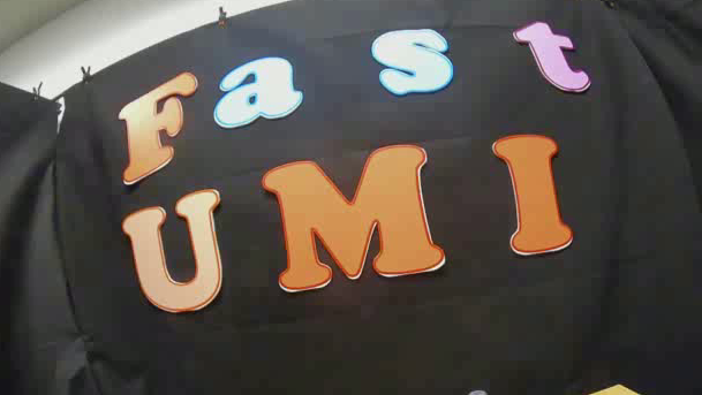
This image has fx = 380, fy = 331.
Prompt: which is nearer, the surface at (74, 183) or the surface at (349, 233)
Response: the surface at (349, 233)

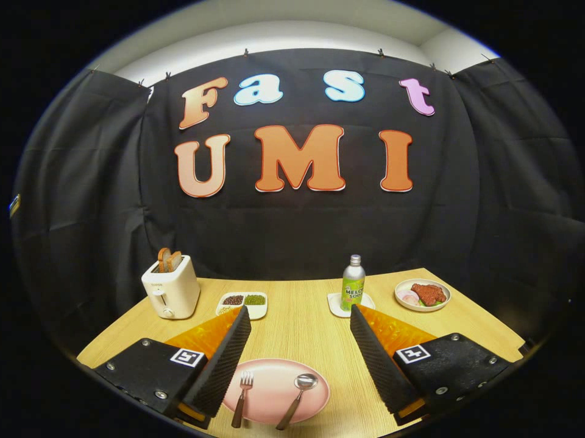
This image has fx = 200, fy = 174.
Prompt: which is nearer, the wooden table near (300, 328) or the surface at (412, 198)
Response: the wooden table near (300, 328)

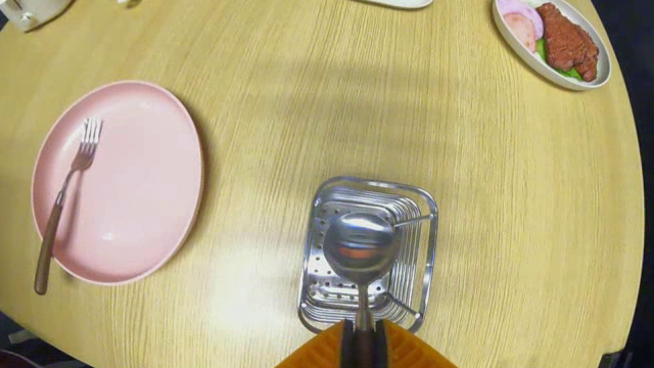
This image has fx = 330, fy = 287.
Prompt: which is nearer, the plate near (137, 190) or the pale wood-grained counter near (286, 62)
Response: the plate

